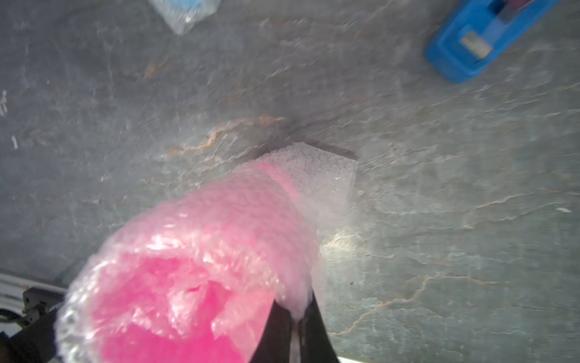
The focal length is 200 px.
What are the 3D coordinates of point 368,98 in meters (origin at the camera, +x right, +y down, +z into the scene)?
(0.089, -0.084, 0.234)

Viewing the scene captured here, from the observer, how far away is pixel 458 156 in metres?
0.231

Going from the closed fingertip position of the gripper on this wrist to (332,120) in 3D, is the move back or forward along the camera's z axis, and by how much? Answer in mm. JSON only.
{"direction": "forward", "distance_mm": 149}

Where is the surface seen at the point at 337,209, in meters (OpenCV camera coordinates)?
(0.058, 0.039, 0.259)

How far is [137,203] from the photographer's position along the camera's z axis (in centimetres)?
30.4

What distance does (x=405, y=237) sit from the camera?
255 mm

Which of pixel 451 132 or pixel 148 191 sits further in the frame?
pixel 148 191

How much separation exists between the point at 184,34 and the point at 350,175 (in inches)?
10.35

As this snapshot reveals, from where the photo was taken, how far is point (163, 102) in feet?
0.891

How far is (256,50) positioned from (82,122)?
10.86 inches

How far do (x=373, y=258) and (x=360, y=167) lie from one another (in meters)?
0.114

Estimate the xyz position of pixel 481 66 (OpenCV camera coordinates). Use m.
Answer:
(0.175, -0.094, 0.187)

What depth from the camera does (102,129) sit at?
0.957 ft

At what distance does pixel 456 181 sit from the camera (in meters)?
0.235

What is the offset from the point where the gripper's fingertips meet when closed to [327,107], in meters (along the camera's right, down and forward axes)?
(0.043, -0.128, 0.147)

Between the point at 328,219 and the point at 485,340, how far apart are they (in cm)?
24.9

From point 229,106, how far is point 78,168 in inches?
10.30

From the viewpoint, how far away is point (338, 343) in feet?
0.962

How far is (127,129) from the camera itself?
0.937 ft

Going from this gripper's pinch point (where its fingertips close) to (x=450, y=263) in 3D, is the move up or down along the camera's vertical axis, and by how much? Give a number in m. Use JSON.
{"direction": "down", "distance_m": 0.050}

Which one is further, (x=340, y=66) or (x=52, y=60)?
(x=52, y=60)

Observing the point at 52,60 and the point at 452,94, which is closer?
the point at 452,94

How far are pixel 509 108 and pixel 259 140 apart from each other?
0.911 ft

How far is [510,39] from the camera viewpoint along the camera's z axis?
7.04 inches

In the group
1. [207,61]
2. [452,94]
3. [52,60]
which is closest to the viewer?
[452,94]

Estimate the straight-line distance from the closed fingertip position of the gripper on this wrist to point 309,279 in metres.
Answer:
0.019

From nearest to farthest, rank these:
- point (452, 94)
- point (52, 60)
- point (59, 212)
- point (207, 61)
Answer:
point (452, 94) < point (207, 61) < point (52, 60) < point (59, 212)
